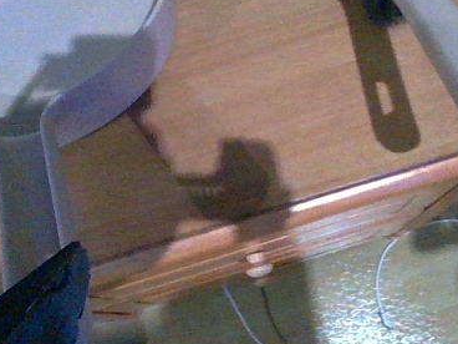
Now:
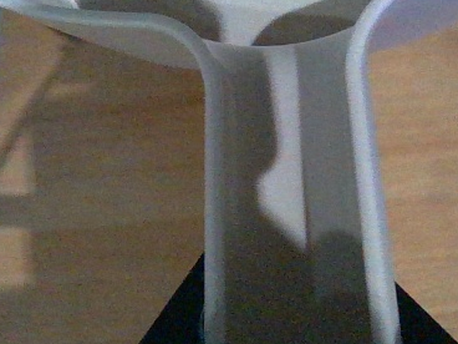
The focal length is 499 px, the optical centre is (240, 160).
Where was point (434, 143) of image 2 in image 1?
[213, 64]
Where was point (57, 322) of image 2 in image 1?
out of view
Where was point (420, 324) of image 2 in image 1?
on the gripper
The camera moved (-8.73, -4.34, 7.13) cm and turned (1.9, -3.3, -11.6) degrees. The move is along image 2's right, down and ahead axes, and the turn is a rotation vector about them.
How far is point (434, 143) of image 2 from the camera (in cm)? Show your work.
Same point in image 1: (213, 64)
Lens distortion: small
Corrected for the turn = (213, 64) rotated by (-1.9, 3.3, 11.6) degrees = (260, 80)
Shift in x = 260 − 434 = -174 px
Pixels from centre = 260 − 240 = 20 px
Depth = (focal length × move right − pixels from centre × move ahead) ÷ shift = (499 × (-8.73) − 20 × 7.13) ÷ (-174) = (-4356.27 − 142.6) ÷ (-174) = -4498.87 ÷ (-174) = 25.9 cm
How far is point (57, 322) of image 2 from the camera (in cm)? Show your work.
Same point in image 1: out of view, so can't triangulate
Estimated depth ≈ 23.6 cm
